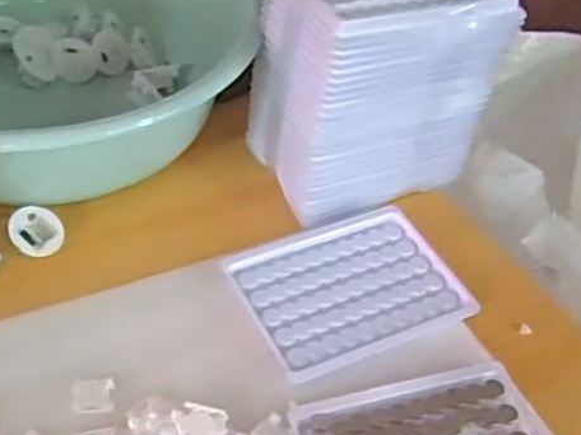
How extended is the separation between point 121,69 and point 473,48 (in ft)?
0.913

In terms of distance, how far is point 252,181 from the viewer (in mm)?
531

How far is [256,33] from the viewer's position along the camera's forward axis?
49.3cm

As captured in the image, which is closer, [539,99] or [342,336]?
[342,336]

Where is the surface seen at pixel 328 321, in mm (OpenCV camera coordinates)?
(22, 61, 427)

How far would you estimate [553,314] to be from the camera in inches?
18.05

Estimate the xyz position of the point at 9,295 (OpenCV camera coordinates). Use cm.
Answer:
(-17.1, 4.8, 44.0)

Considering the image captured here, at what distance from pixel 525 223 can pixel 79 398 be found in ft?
1.274

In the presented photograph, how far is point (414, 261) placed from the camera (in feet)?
1.546

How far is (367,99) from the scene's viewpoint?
45.5 cm

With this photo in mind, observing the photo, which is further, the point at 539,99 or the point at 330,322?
the point at 539,99

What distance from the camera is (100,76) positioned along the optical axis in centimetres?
59.7

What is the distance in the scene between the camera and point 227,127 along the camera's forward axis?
0.557 m

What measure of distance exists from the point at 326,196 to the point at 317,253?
42 millimetres

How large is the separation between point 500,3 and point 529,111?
36.4 cm

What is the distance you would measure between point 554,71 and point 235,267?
0.484 meters

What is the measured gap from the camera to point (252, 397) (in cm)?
39.3

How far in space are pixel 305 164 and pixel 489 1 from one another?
141mm

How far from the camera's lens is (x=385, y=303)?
443 mm

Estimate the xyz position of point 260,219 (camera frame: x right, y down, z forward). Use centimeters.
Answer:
(-2.1, 0.2, 51.1)
